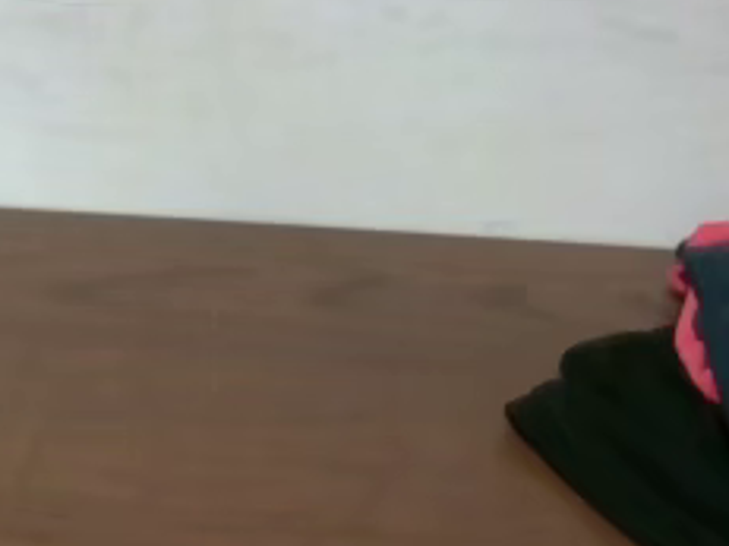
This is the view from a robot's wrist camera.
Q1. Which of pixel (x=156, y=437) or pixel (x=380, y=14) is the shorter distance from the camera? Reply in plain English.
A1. Comparing how far pixel (x=156, y=437) and pixel (x=380, y=14) are from the camera, the nearer is pixel (x=156, y=437).

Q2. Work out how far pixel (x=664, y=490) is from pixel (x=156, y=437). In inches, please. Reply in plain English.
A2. The direct distance between pixel (x=664, y=490) and pixel (x=156, y=437) works out to 7.9 inches.

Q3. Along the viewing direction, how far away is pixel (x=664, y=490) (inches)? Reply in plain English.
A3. Measured from the camera, pixel (x=664, y=490) is 15.4 inches away.

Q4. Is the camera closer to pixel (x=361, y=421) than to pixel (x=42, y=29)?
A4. Yes.

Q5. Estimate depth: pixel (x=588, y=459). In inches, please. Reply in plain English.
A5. Measured from the camera, pixel (x=588, y=459) is 16.3 inches away.

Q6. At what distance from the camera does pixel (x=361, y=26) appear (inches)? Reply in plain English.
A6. Pixel (x=361, y=26) is at a depth of 22.7 inches.

